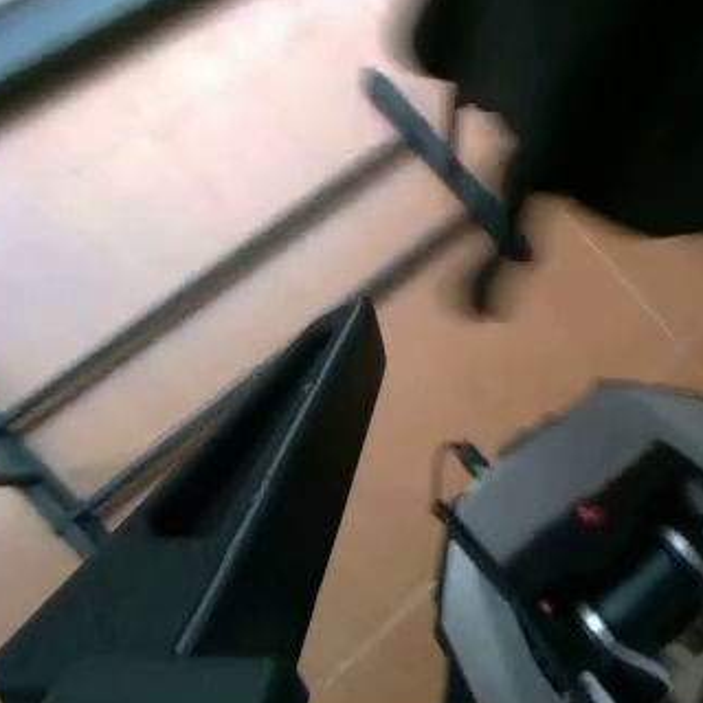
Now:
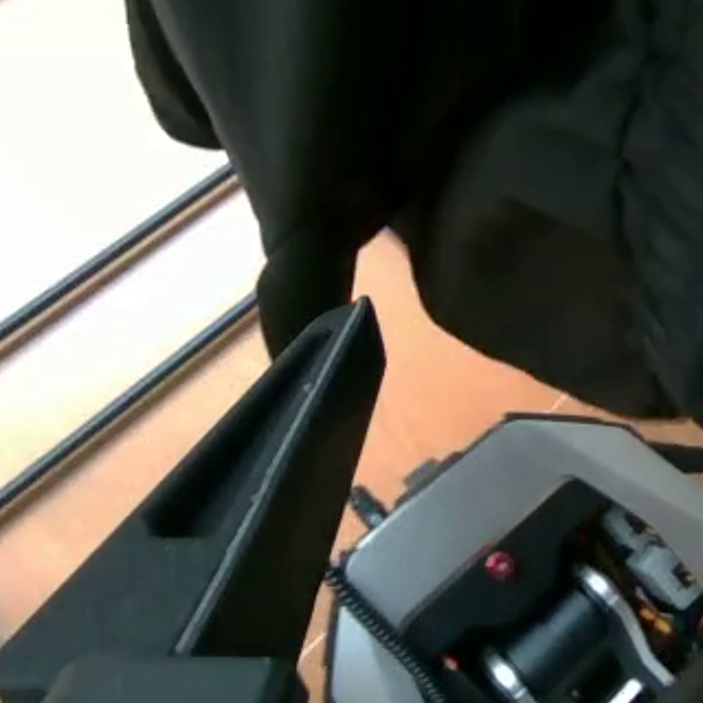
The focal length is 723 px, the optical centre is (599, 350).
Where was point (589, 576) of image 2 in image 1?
[671, 536]
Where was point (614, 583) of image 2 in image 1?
[693, 545]
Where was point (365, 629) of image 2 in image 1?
[474, 565]
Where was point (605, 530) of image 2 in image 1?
[684, 498]
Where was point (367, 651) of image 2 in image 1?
[475, 586]
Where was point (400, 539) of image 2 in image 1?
[504, 488]
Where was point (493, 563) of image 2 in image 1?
[585, 514]
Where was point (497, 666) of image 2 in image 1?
[586, 614]
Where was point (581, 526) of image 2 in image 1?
[664, 487]
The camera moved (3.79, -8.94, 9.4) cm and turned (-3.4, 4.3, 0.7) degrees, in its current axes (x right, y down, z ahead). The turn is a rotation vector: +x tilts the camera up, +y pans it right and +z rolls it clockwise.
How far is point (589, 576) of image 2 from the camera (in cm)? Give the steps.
In image 1: (671, 536)
Lens distortion: small
Without the rotation = (671, 536) rotated by (3.4, -4.3, -0.7) degrees = (618, 490)
Disparity in y = 490 - 576 = -86 px
Pixels from centre = 490 - 350 = 140 px
Depth = (focal length * move down - pixels from centre * move ahead) / disparity = (723 * (-8.94) - 140 * 9.4) / (-86) = (-6463.62 - 1316) / (-86) = -7779.62 / (-86) = 90.5 cm
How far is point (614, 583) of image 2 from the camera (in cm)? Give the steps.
In image 1: (693, 545)
Lens distortion: small
Without the rotation = (693, 545) rotated by (3.4, -4.3, -0.7) degrees = (639, 498)
Disparity in y = 498 - 583 = -85 px
Pixels from centre = 498 - 350 = 148 px
Depth = (focal length * move down - pixels from centre * move ahead) / disparity = (723 * (-8.94) - 148 * 9.4) / (-85) = (-6463.62 - 1391.2) / (-85) = -7854.82 / (-85) = 92.4 cm
